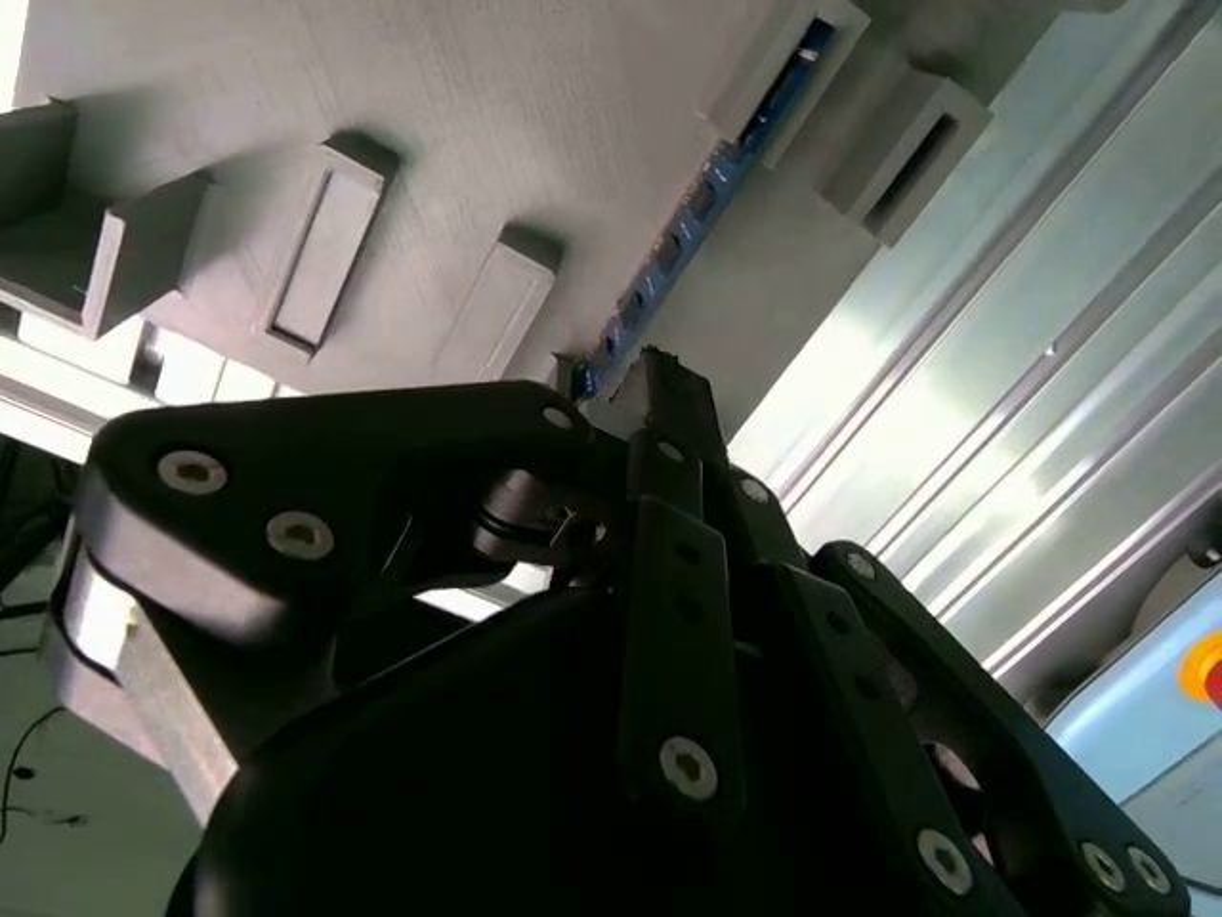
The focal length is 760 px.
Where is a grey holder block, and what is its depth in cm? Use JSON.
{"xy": [354, 170], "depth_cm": 18.0}
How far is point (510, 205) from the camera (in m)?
0.20
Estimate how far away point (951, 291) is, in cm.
21.5
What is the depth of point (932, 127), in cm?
16.4
